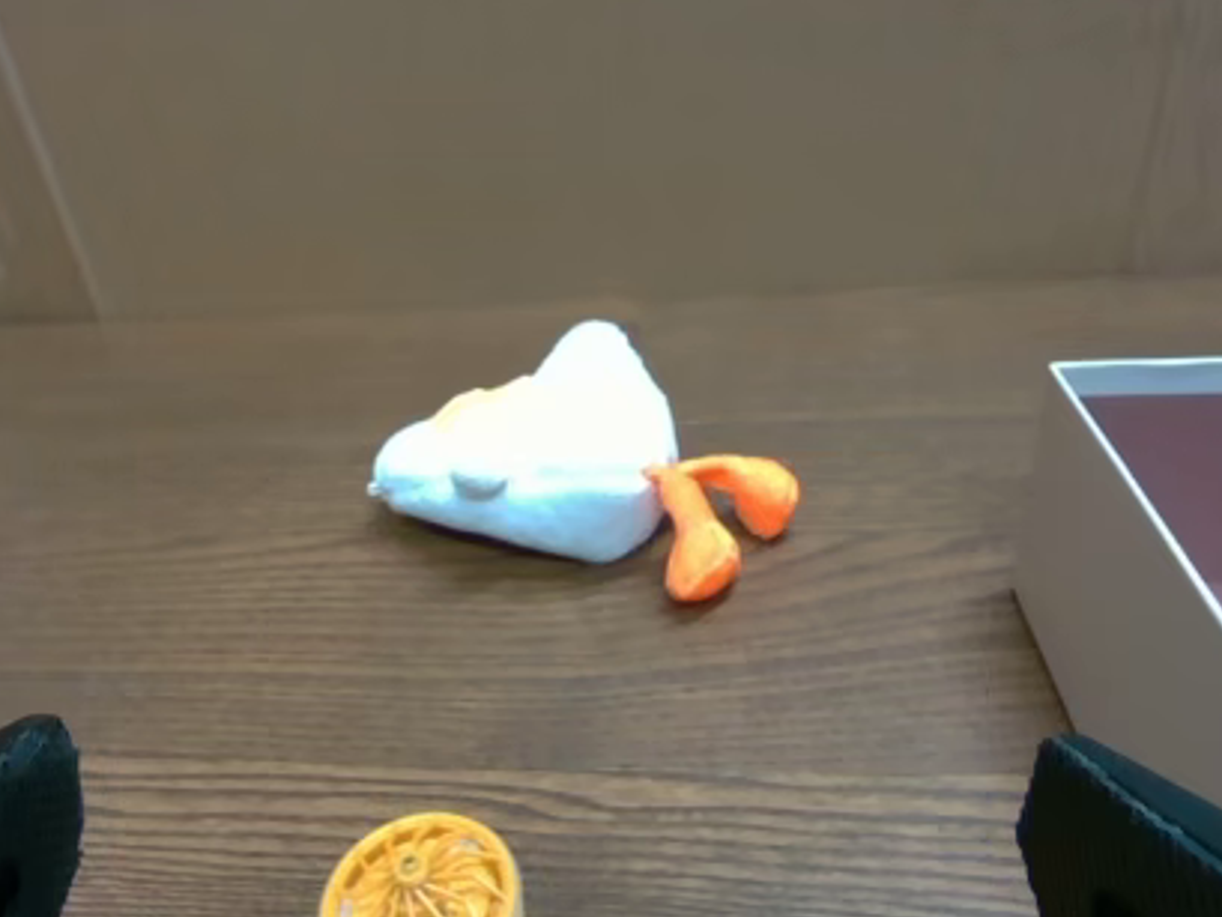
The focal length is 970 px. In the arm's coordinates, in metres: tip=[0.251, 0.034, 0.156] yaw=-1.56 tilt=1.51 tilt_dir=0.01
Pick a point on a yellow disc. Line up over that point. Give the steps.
Yellow disc: pixel (425, 885)
Spot straight below the gripper: below the image
Offset right in the image ≈ -0.046 m
Offset up in the image ≈ 0.090 m
Image right, in the arm's axes = (cos(yaw), sin(yaw)) = (cos(-1.56), sin(-1.56)) = (0.011, -1.000)
Image up, in the arm's axes = (-sin(yaw), cos(yaw)) = (1.000, 0.011)
Move = offset right · image right + offset up · image up = -0.046 · (0.011, -1.000) + 0.090 · (1.000, 0.011) = (0.089, 0.047) m
Goal = tip + move = (0.251, 0.034) + (0.089, 0.047) = (0.340, 0.081) m
Distance to move = √(0.089² + 0.047²) = 0.101 m
Lined up before the move (within 0.02 m)? 0.101 ≥ 0.02, so no
